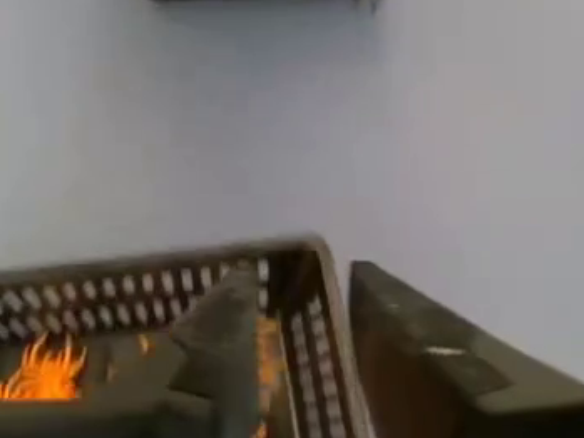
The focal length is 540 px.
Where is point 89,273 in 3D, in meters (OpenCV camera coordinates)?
(-0.066, 0.018, 0.173)

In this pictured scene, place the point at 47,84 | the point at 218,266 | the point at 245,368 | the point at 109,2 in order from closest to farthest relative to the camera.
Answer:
the point at 245,368 → the point at 218,266 → the point at 47,84 → the point at 109,2

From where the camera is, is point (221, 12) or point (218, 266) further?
point (221, 12)

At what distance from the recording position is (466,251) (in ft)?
0.800

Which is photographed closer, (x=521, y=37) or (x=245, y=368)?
(x=245, y=368)

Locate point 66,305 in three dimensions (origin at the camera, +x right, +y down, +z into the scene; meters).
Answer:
(-0.081, 0.031, 0.188)

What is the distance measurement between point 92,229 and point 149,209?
26mm

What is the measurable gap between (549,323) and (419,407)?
185mm

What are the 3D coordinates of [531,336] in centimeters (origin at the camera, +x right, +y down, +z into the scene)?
(9.8, 4.8, 23.2)

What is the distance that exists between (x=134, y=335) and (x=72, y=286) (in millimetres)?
42

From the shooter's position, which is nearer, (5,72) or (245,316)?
(245,316)

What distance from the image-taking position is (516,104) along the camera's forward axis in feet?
0.903

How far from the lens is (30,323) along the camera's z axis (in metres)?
0.198

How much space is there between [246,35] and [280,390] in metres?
0.176

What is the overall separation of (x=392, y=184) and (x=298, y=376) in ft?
0.325

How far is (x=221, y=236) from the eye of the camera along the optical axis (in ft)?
0.778

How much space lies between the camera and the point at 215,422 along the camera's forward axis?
2.17 inches

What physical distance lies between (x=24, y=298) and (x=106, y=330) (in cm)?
3.7

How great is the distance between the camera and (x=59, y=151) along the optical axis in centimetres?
24.6

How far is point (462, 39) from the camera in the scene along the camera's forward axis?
289 mm

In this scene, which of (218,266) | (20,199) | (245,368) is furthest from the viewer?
(20,199)

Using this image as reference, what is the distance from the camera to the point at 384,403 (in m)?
0.087

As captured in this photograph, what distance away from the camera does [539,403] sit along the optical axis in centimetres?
5.9
